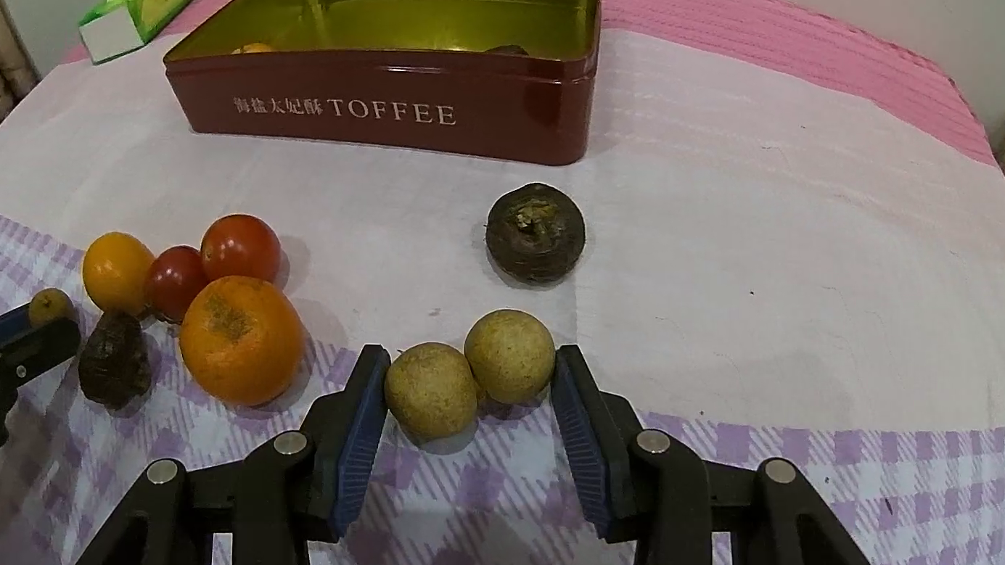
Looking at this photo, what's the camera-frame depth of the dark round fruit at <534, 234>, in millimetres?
About 142 millimetres.
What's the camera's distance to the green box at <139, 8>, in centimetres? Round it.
About 33 centimetres.
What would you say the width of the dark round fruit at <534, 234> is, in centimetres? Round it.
About 3 centimetres.
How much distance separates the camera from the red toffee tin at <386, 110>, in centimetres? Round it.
About 18 centimetres.
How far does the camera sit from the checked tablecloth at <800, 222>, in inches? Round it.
About 6 inches.
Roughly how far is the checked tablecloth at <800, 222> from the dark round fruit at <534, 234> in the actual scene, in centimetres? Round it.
About 13 centimetres.
